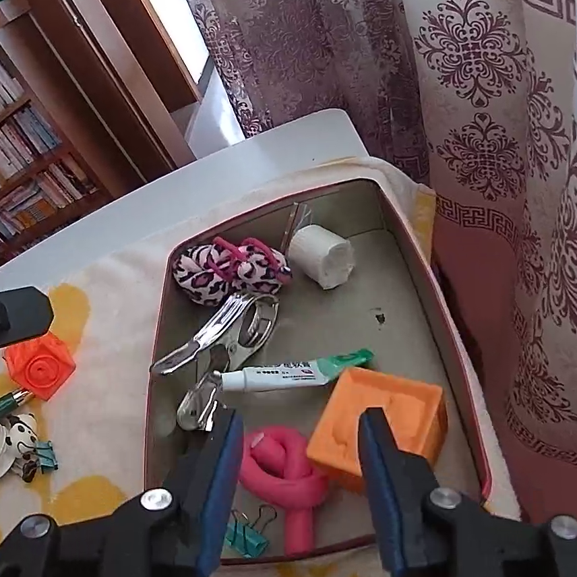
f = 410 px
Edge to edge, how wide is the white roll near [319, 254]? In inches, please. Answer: 1.4 in.
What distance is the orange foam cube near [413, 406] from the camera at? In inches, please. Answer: 7.4 in.
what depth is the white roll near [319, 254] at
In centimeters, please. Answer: 29.1 cm.
